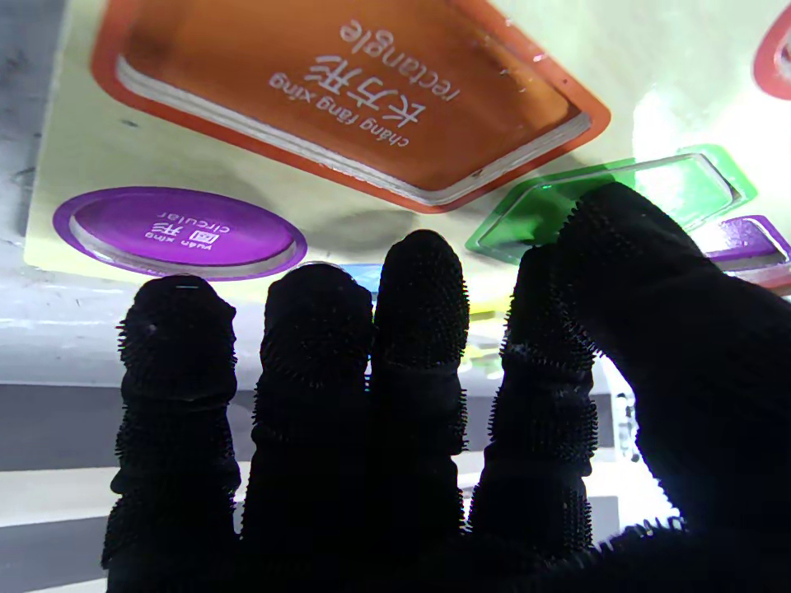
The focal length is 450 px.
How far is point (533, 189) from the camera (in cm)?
8.6
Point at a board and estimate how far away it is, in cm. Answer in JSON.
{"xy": [112, 140], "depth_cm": 6.5}
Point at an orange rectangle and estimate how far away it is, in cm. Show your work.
Location: (351, 106)
Endpoints: (132, 106), (603, 106)
Span in the image = 603 − 132 = 471 px
Actual span ≈ 6.4 cm
Depth = focal length × actual span ÷ span in the image = 450 × 6.4 ÷ 471 = 6.1 cm
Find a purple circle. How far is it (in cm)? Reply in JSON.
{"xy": [181, 235], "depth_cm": 9.7}
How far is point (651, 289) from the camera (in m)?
0.064
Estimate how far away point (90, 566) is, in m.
0.353
